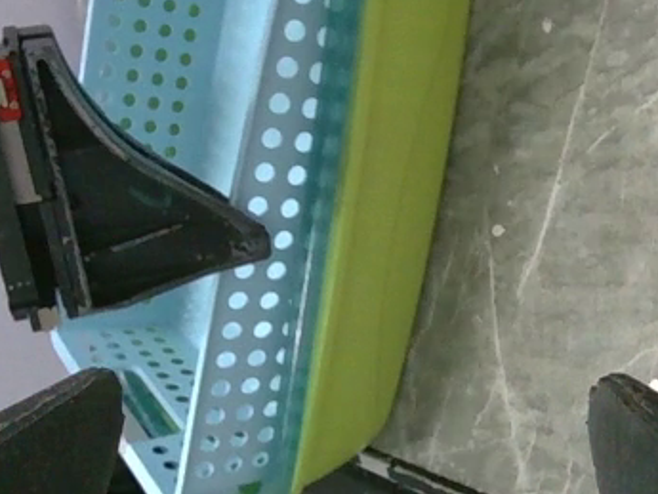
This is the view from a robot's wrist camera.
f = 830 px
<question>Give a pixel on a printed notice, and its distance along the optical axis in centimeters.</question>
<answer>no printed notice in this image</answer>
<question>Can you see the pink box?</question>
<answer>no</answer>
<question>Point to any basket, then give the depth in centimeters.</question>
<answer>(212,58), 56.8 cm</answer>
